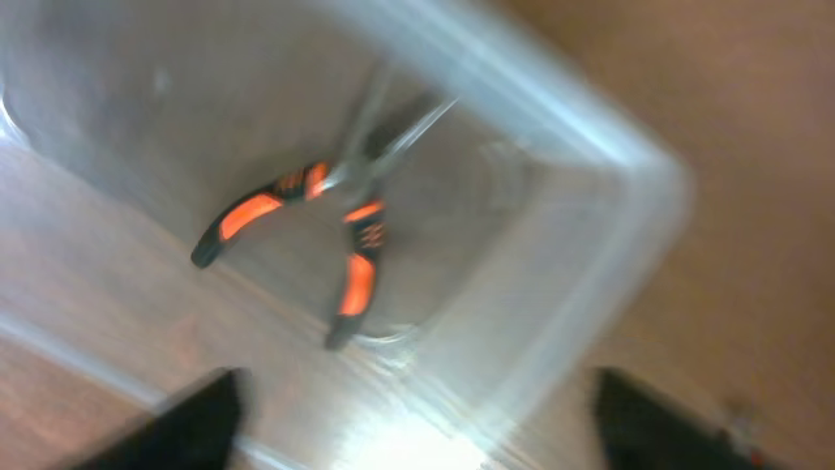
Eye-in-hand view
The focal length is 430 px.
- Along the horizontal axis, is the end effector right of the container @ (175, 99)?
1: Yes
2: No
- 1
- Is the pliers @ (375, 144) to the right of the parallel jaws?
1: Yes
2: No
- 2
